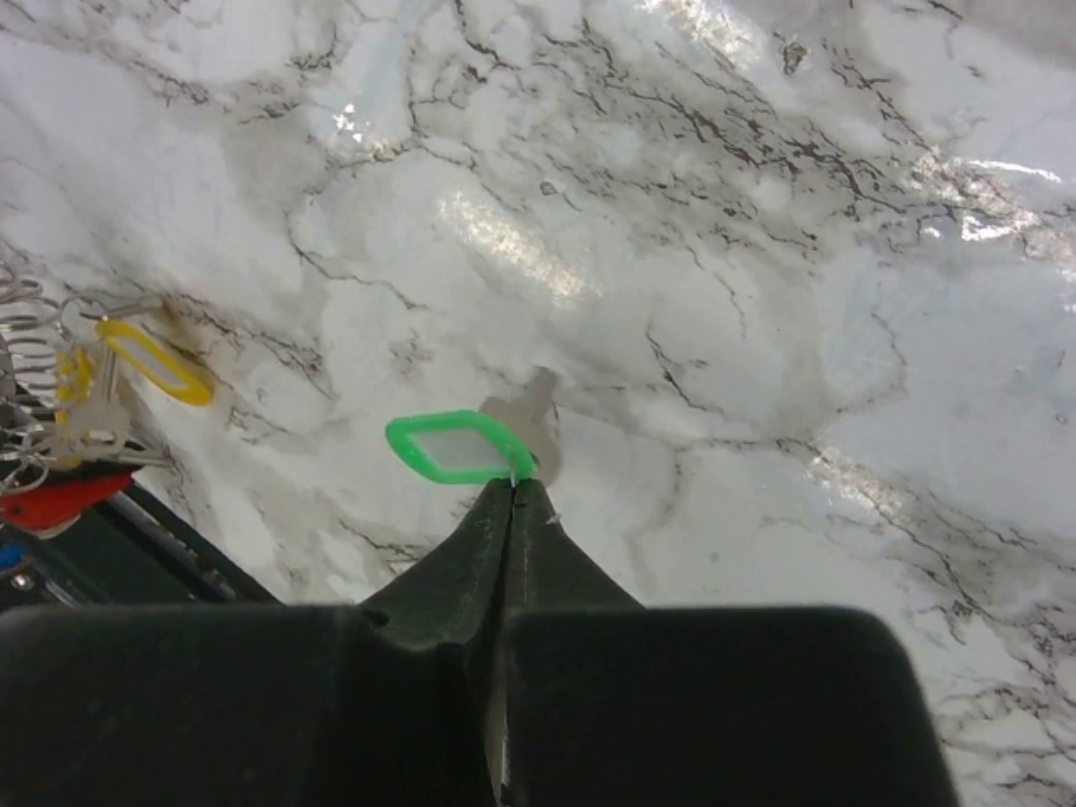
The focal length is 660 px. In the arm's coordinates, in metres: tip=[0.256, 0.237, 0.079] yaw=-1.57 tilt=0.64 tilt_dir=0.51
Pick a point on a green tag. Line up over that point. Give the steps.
Green tag: pixel (464, 446)
Where the gripper would land: (595, 406)
Error right in the picture ≈ -0.009 m
Error up in the picture ≈ 0.013 m (measured parallel to the ground, though from here the point appears below the landing spot)
Picture right, in the arm's axes = (cos(yaw), sin(yaw)) = (cos(-1.57), sin(-1.57)) = (0.001, -1.000)
Picture up, in the arm's axes = (-sin(yaw), cos(yaw)) = (1.000, 0.001)
Move = error right × picture right + error up × picture up = -0.009 × (0.001, -1.000) + 0.013 × (1.000, 0.001) = (0.013, 0.009) m
New position = tip + move = (0.256, 0.237) + (0.013, 0.009) = (0.269, 0.246) m
Distance to move = √(0.013² + 0.009²) = 0.016 m
Lined up before moving (within 0.02 m)? 0.016 < 0.02, so yes
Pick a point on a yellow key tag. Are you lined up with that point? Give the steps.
Yellow key tag: pixel (170, 370)
Where the gripper would land: (595, 406)
Error right in the picture ≈ -0.163 m
Error up in the picture ≈ 0.002 m
Picture right, in the arm's axes = (cos(yaw), sin(yaw)) = (cos(-1.57), sin(-1.57)) = (0.001, -1.000)
Picture up, in the arm's axes = (-sin(yaw), cos(yaw)) = (1.000, 0.001)
Move = error right × picture right + error up × picture up = -0.163 × (0.001, -1.000) + 0.002 × (1.000, 0.001) = (0.002, 0.163) m
New position = tip + move = (0.256, 0.237) + (0.002, 0.163) = (0.258, 0.400) m
Distance to move = √(0.002² + 0.163²) = 0.163 m
Lined up (within 0.02 m)? 0.163 ≥ 0.02, so no
